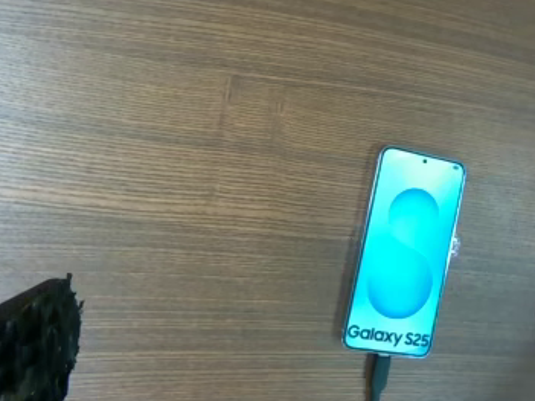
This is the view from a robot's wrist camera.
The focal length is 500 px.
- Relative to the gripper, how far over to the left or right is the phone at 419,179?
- For the phone at 419,179: 74 mm to the right.
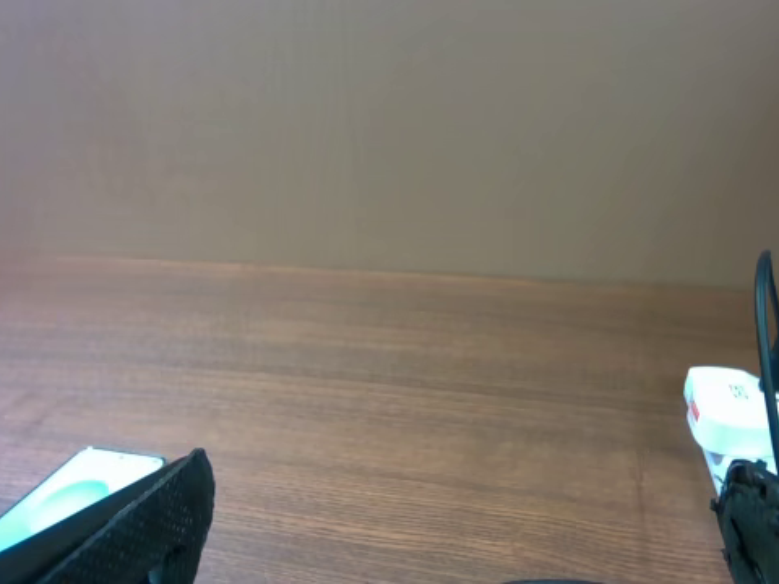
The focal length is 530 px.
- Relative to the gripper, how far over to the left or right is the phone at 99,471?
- For the phone at 99,471: 242 mm to the left.
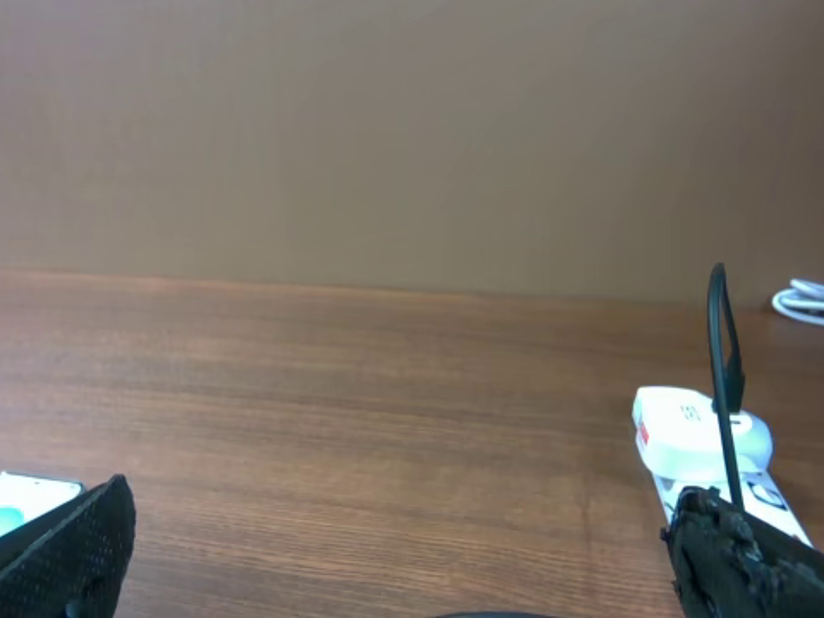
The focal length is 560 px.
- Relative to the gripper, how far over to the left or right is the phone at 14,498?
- For the phone at 14,498: 241 mm to the left.
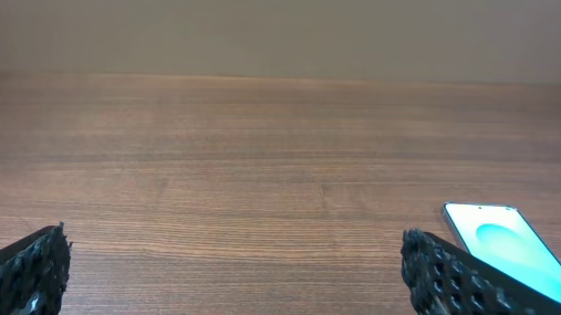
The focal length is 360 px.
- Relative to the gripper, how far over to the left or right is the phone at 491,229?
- For the phone at 491,229: 225 mm to the right.
